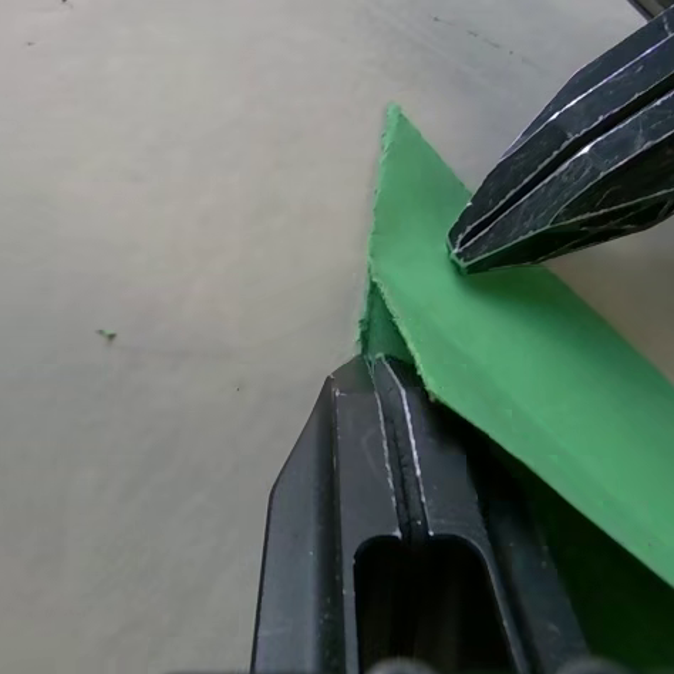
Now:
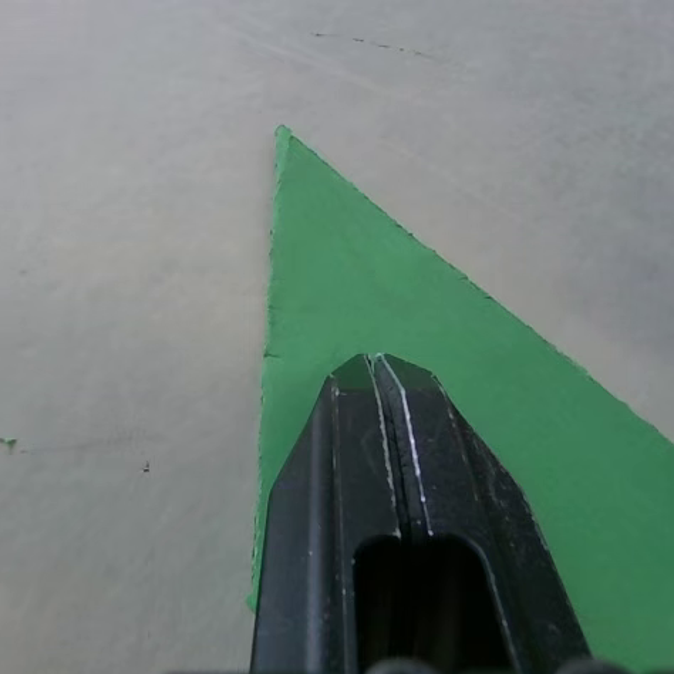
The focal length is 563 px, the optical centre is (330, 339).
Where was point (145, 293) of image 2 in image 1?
[253, 224]
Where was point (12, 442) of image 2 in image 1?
[111, 336]
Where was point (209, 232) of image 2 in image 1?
[318, 180]
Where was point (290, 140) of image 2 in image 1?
[399, 117]
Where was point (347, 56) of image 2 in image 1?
[461, 46]
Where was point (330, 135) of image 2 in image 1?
[437, 117]
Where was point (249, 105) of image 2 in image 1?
[366, 70]
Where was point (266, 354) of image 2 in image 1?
[362, 305]
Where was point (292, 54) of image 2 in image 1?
[410, 31]
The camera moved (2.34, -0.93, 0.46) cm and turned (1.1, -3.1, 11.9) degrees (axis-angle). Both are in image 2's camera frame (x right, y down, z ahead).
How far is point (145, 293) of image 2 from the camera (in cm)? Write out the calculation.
Match in image 1: (253, 224)
Lens distortion: small
Without the rotation = (253, 224) rotated by (-1.1, 3.1, -11.9) degrees = (263, 251)
Parallax in x = 263 − 145 = 118 px
Pixels from centre = 263 − 330 = -67 px
Depth = (focal length × move right − pixels from centre × move ahead) / parallax = (563 × 2.34 − (-67) × 0.46) / 118 = (1317.42 − (-30.82)) / 118 = 1348.24 / 118 = 11.4 cm
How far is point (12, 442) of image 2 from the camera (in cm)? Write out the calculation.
Match in image 1: (111, 336)
Lens distortion: small
Without the rotation = (111, 336) rotated by (-1.1, 3.1, -11.9) degrees = (150, 388)
Parallax in x = 150 − 12 = 138 px
Pixels from centre = 150 − 330 = -180 px
Depth = (focal length × move right − pixels from centre × move ahead) / parallax = (563 × 2.34 − (-180) × 0.46) / 138 = (1317.42 − (-82.8)) / 138 = 1400.22 / 138 = 10.1 cm
